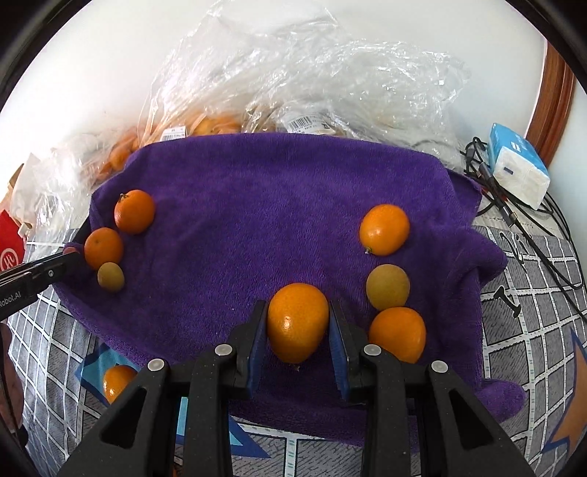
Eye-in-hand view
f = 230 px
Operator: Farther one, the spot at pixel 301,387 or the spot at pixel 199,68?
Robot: spot at pixel 199,68
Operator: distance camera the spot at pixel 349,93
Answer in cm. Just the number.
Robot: 21.6
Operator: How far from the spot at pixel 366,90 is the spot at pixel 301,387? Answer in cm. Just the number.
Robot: 29.5
